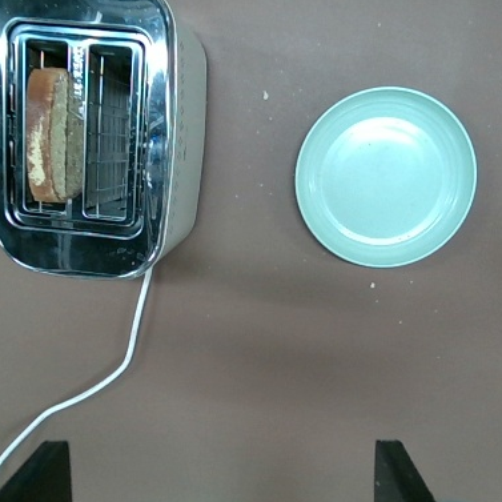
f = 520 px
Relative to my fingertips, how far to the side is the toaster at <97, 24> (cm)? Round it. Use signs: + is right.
-11
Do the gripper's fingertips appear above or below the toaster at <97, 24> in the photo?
below
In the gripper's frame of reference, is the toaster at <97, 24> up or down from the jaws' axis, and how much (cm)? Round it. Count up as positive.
+22
